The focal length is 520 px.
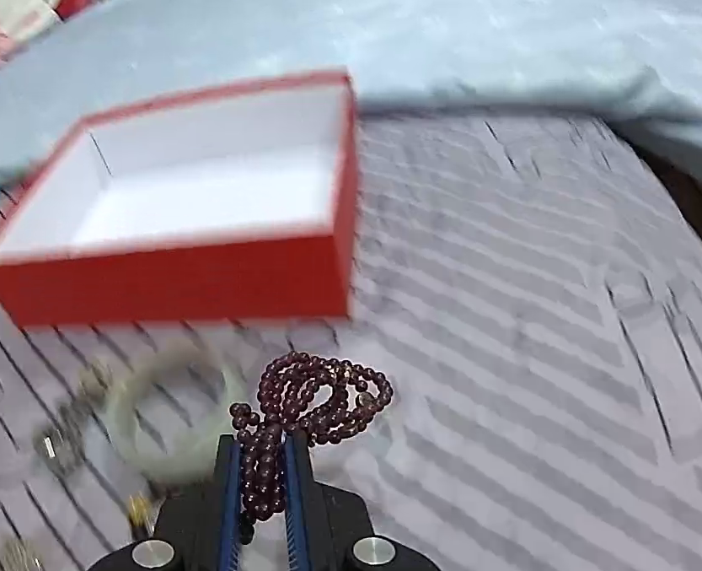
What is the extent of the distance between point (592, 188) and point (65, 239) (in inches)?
15.28

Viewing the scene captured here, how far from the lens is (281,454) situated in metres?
0.120

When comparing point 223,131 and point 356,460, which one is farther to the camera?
point 223,131

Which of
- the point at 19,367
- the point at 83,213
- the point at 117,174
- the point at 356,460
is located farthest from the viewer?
the point at 117,174

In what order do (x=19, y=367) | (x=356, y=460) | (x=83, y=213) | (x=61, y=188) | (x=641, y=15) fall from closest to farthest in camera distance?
1. (x=356, y=460)
2. (x=19, y=367)
3. (x=61, y=188)
4. (x=83, y=213)
5. (x=641, y=15)

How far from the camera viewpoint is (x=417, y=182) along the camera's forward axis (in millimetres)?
353

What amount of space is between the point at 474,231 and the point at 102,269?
0.707 feet

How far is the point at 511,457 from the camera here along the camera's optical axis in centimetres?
21.1

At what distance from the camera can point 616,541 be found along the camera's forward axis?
17.6 cm

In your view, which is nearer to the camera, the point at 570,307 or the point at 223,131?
the point at 570,307

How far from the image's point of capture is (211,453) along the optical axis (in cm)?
21.6

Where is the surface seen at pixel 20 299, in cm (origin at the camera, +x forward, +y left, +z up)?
(28.0, 20.6, -0.6)

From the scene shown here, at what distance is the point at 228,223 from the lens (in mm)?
352

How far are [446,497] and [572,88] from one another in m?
0.353

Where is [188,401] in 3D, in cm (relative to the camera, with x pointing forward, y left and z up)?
(25.5, 8.3, -6.0)

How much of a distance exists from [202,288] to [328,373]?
144 millimetres

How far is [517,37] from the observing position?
1.521 ft

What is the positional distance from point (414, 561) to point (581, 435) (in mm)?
167

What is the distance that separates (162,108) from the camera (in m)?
0.381

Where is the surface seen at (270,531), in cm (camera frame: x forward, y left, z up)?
(20.3, 3.2, -10.4)

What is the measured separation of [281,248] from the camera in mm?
240

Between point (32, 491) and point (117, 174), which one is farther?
point (117, 174)

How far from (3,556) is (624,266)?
1.213ft
